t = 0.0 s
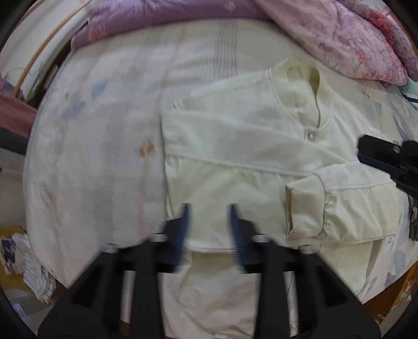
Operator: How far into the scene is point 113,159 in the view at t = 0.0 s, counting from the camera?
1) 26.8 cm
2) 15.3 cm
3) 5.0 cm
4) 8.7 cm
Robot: 1) 26.8 cm
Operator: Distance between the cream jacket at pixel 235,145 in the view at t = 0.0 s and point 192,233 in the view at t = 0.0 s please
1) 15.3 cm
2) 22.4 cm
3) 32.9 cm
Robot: 1) 15.3 cm
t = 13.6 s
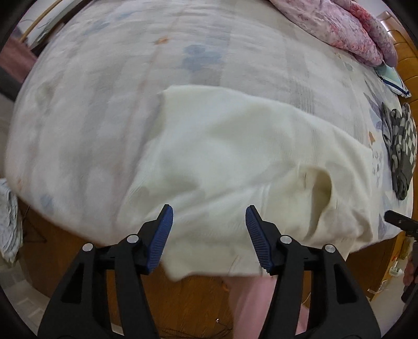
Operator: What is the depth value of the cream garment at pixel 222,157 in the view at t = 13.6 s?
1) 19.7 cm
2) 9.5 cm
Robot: 1) 19.7 cm
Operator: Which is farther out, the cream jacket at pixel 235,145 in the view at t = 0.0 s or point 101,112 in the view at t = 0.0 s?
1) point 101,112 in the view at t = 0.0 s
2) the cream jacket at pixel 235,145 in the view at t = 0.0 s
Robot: 1) point 101,112 in the view at t = 0.0 s
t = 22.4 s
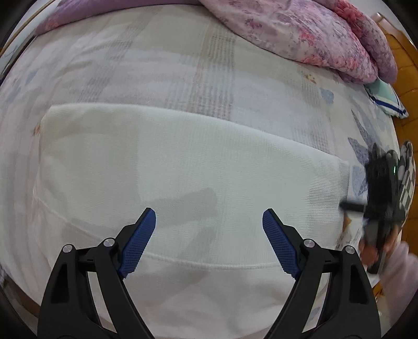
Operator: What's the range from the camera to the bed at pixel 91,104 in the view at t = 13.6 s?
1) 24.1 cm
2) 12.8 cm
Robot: 1) 24.1 cm
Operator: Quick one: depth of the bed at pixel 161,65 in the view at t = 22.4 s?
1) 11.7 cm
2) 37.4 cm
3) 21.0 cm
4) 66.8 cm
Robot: 3) 21.0 cm
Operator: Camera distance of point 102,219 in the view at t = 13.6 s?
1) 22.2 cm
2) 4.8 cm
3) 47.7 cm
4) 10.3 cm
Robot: 1) 22.2 cm
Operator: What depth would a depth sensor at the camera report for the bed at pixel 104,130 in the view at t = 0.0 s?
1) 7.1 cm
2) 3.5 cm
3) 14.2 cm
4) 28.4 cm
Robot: 4) 28.4 cm
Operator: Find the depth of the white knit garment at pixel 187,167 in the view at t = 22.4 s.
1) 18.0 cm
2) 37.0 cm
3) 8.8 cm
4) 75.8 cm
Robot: 1) 18.0 cm
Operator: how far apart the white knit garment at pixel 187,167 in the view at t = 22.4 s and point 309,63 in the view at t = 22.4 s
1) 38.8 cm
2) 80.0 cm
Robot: 1) 38.8 cm
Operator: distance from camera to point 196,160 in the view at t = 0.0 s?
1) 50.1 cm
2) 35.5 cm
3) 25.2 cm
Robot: 3) 25.2 cm
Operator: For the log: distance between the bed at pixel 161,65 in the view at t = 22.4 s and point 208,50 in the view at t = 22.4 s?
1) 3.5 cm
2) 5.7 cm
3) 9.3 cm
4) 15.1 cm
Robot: 3) 9.3 cm
